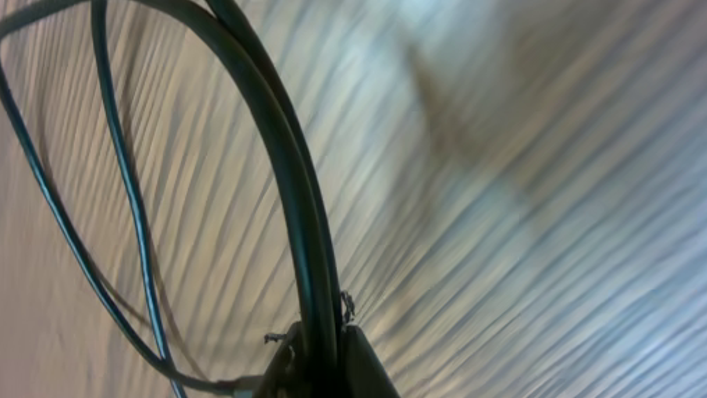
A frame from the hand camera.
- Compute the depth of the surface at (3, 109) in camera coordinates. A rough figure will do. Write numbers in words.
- Twenty-two centimetres
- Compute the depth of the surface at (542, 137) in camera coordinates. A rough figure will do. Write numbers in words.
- Fifteen centimetres
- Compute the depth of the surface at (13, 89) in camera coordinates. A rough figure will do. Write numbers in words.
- Twenty-one centimetres
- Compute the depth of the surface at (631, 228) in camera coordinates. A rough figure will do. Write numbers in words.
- Fifteen centimetres
